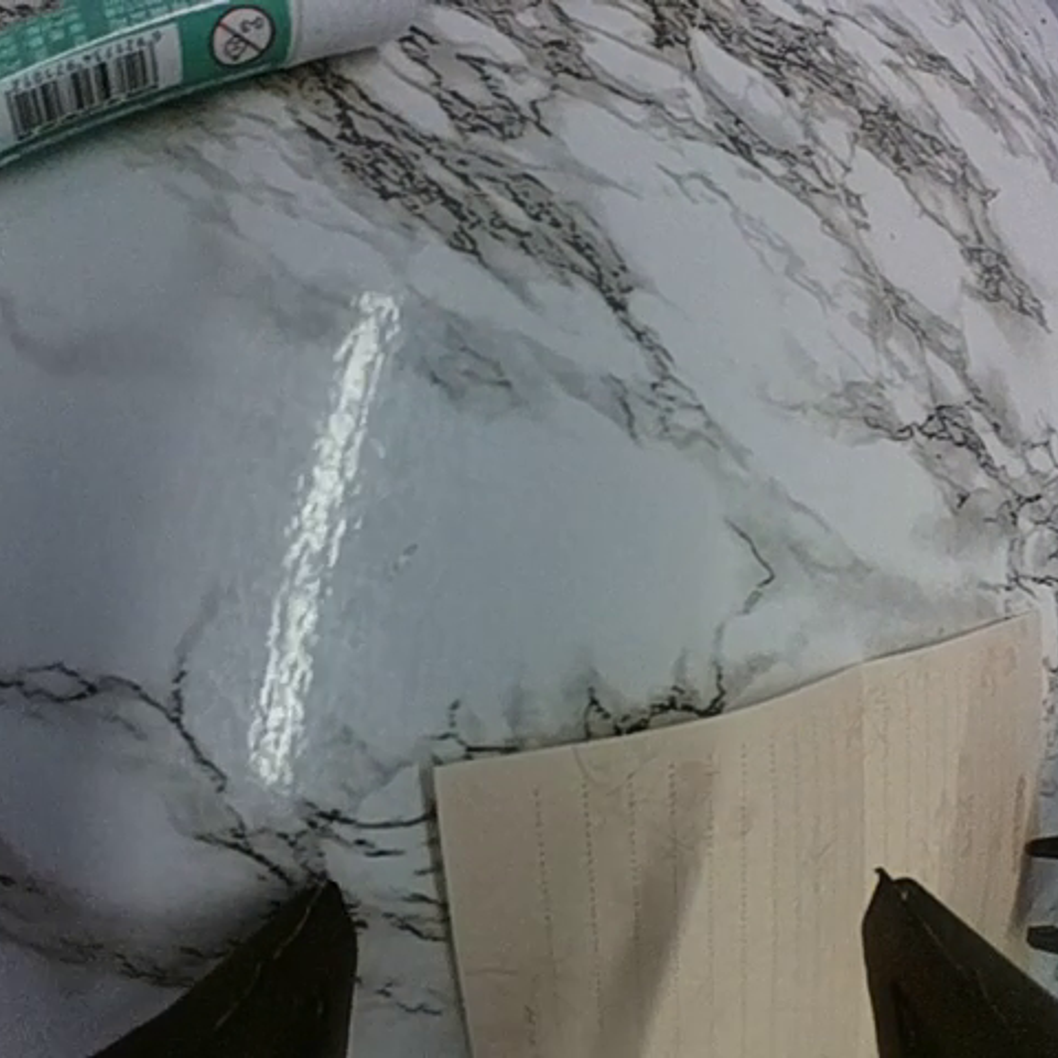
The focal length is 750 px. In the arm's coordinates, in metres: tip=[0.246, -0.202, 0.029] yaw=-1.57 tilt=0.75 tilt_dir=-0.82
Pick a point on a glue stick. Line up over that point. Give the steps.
Glue stick: at (104, 78)
Going straight down, the gripper lands at: (524, 877)
Gap right in the picture: about -0.071 m
Gap up in the picture: about 0.115 m
Picture right, in the arm's axes = (cos(yaw), sin(yaw)) = (cos(-1.57), sin(-1.57)) = (0.001, -1.000)
Picture up, in the arm's axes = (-sin(yaw), cos(yaw)) = (1.000, 0.001)
Move = gap right * picture right + gap up * picture up = -0.071 * (0.001, -1.000) + 0.115 * (1.000, 0.001) = (0.115, 0.071) m
New position = tip + move = (0.246, -0.202) + (0.115, 0.071) = (0.361, -0.131) m
Length of the move = sqrt(0.115^2 + 0.071^2) = 0.135 m
Lined up already (within 0.02 m)? 0.135 >= 0.02, so no
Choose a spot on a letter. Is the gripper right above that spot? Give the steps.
Letter: at (765, 860)
Going straight down, the gripper lands at: (524, 877)
Gap right in the picture: about 0.055 m
Gap up in the picture: about -0.010 m (measured in the arm's xy plane; from this camera angle, the point appears above the landing spot)
Picture right, in the arm's axes = (cos(yaw), sin(yaw)) = (cos(-1.57), sin(-1.57)) = (0.001, -1.000)
Picture up, in the arm's axes = (-sin(yaw), cos(yaw)) = (1.000, 0.001)
Move = gap right * picture right + gap up * picture up = 0.055 * (0.001, -1.000) + (-0.010) * (1.000, 0.001) = (-0.010, -0.055) m
New position = tip + move = (0.246, -0.202) + (-0.010, -0.055) = (0.236, -0.257) m
Length of the move = sqrt((-0.010)^2 + (-0.055)^2) = 0.056 m
Lined up (within 0.02 m)? 0.056 >= 0.02, so no
